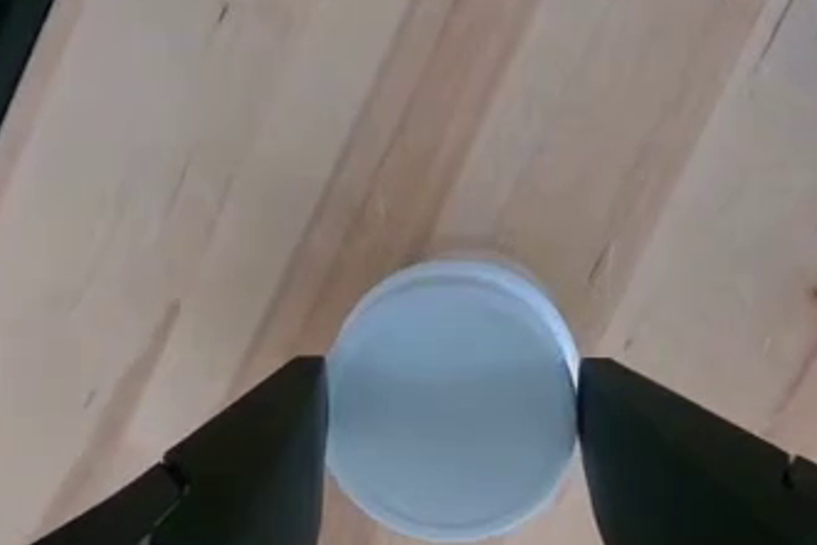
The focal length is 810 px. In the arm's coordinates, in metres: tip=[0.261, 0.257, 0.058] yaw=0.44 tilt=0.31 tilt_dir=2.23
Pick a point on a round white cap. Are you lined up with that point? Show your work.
Round white cap: at (346, 417)
Going straight down, the gripper lands at: (468, 401)
Offset right in the picture ≈ -0.016 m
Offset up in the picture ≈ -0.003 m
Picture right, in the arm's axes = (cos(yaw), sin(yaw)) = (cos(0.44), sin(0.44)) = (0.905, 0.426)
Picture up, in the arm's axes = (-sin(yaw), cos(yaw)) = (-0.426, 0.905)
Move = offset right × picture right + offset up × picture up = -0.016 × (0.905, 0.426) + (-0.003) × (-0.426, 0.905) = (-0.013, -0.010) m
Goal = tip + move = (0.261, 0.257) + (-0.013, -0.010) = (0.248, 0.247) m
Length of the move = √((-0.013)² + (-0.010)²) = 0.016 m
Lined up (within 0.02 m)? 0.016 < 0.02, so yes
